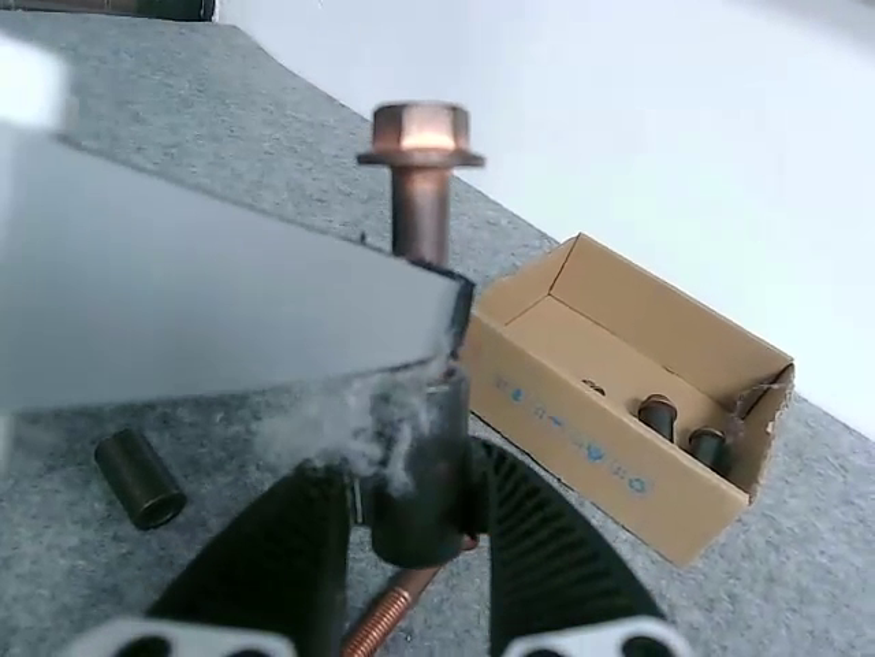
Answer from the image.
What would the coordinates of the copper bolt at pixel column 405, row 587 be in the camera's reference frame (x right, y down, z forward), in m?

(-0.017, 0.091, 0.218)

